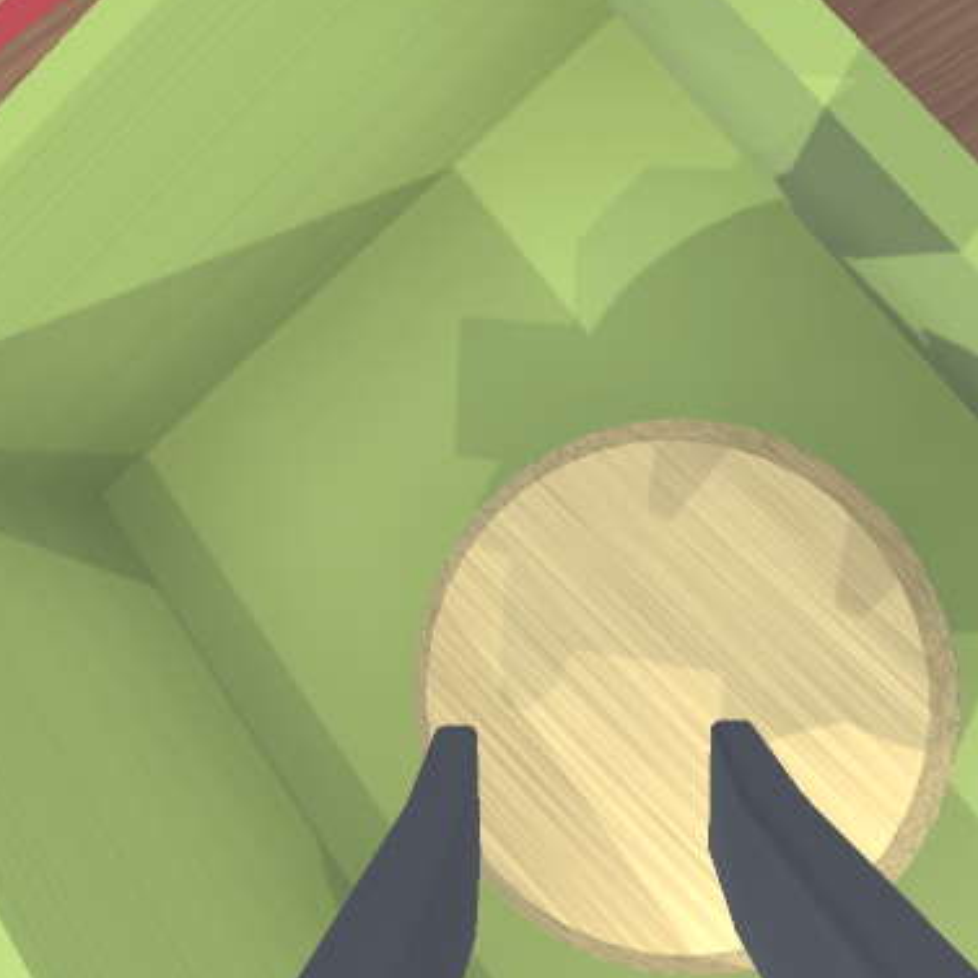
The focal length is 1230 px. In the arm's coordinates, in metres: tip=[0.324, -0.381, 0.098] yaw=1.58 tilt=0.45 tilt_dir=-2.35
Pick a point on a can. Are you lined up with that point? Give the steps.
Can: at (665, 642)
Spot straight below the gripper: (650, 764)
Gap right in the image ≈ 0.003 m
Gap up in the image ≈ 0.018 m
Image right, in the arm's axes = (cos(yaw), sin(yaw)) = (cos(1.58), sin(1.58)) = (-0.009, 1.000)
Image up, in the arm's axes = (-sin(yaw), cos(yaw)) = (-1.000, -0.009)
Move = gap right × image right + gap up × image up = 0.003 × (-0.009, 1.000) + 0.018 × (-1.000, -0.009) = (-0.018, 0.003) m
New position = tip + move = (0.324, -0.381) + (-0.018, 0.003) = (0.306, -0.378) m
Length of the move = √((-0.018)² + 0.003²) = 0.018 m
Lined up (within 0.02 m)? 0.018 < 0.02, so yes
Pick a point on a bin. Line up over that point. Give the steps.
Bin: at (385, 310)
Spot straight below the gripper: (650, 764)
Gap right in the image ≈ -0.059 m
Gap up in the image ≈ 0.084 m
Image right, in the arm's axes = (cos(yaw), sin(yaw)) = (cos(1.58), sin(1.58)) = (-0.009, 1.000)
Image up, in the arm's axes = (-sin(yaw), cos(yaw)) = (-1.000, -0.009)
Move = gap right × image right + gap up × image up = -0.059 × (-0.009, 1.000) + 0.084 × (-1.000, -0.009) = (-0.083, -0.060) m
New position = tip + move = (0.324, -0.381) + (-0.083, -0.060) = (0.241, -0.441) m
Length of the move = √((-0.083)² + (-0.060)²) = 0.102 m
Already lined up (within 0.02 m)? 0.102 ≥ 0.02, so no
